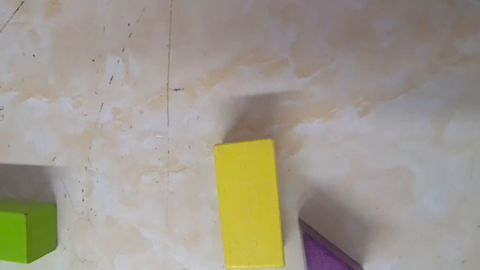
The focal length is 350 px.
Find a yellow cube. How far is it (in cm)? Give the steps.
Position in the image: (244, 160)
Opposite edges: (243, 142), (255, 268)
Apparent span = √((255 - 243)² + (268 - 142)²) = 127 px
Actual span ≈ 5.9 cm
Distance from the camera = focal length × actual span / apparent span = 350 × 5.9 / 127 = 16.3 cm
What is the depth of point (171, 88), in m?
0.20
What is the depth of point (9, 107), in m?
0.23
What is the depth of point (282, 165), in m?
0.20
